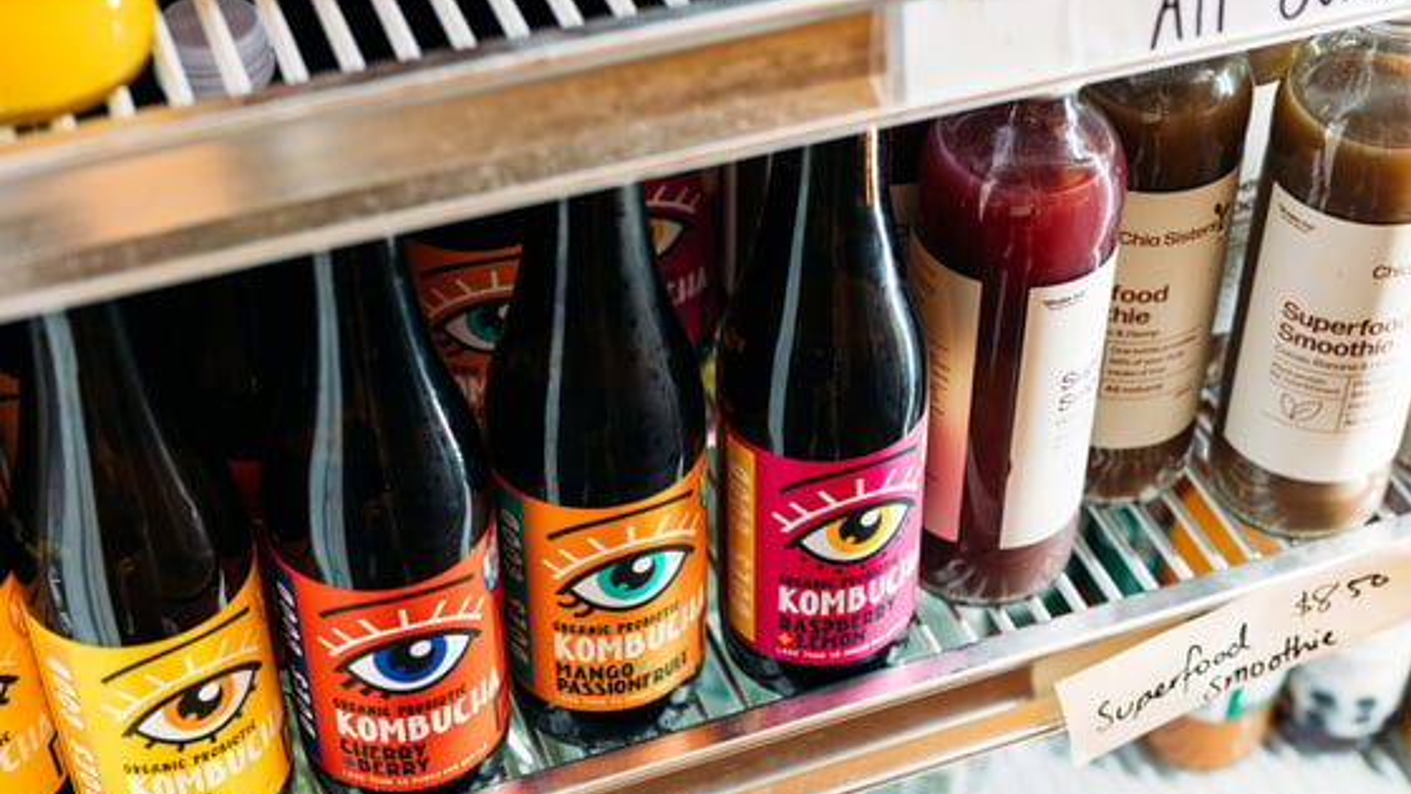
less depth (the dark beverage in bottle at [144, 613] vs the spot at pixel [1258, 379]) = The dark beverage in bottle at [144, 613]
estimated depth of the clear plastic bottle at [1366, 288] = 91.4 centimeters
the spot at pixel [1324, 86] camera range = 91.7 centimeters
